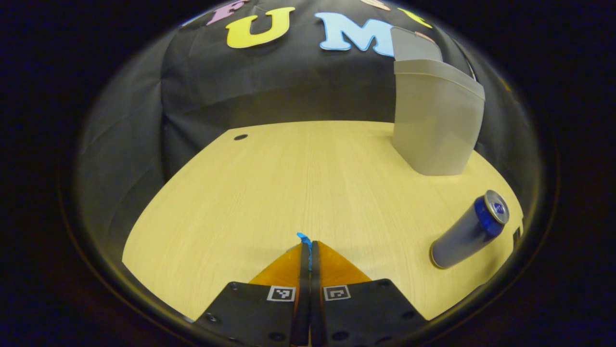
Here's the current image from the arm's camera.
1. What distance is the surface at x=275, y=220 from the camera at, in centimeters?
21.5 cm.
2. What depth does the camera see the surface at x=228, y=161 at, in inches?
15.0 in.
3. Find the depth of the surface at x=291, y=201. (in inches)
9.7 in.
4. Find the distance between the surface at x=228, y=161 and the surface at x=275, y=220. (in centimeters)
26.5 cm.
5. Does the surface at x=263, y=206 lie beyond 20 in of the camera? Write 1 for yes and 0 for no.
0
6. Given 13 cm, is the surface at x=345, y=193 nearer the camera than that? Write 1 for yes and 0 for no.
0
